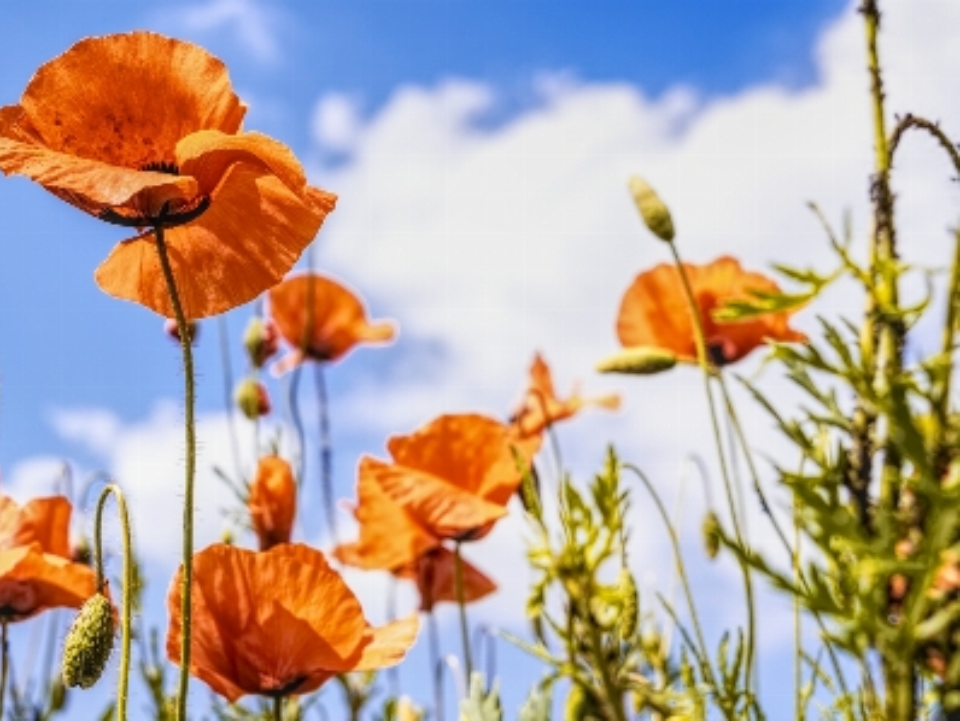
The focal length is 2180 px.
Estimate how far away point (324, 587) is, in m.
0.463
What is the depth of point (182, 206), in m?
0.423
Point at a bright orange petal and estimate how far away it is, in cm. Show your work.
Position in the image: (220, 247)
Edge pixels: (107, 292), (331, 196)
Span in pixels = sqrt((331 - 107)^2 + (292 - 196)^2) = 244 px
Physical span ≈ 4.8 cm
Distance from the camera = focal length * physical span / span in pixels = 2180 * 4.8 / 244 = 42.9 cm
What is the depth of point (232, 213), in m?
0.429
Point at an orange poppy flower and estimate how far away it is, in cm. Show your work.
Position in the image: (162, 167)
Edge pixels: (32, 80), (293, 264)
Span in pixels = sqrt((293 - 32)^2 + (264 - 80)^2) = 319 px
Physical span ≈ 6.2 cm
Distance from the camera = focal length * physical span / span in pixels = 2180 * 6.2 / 319 = 42.4 cm
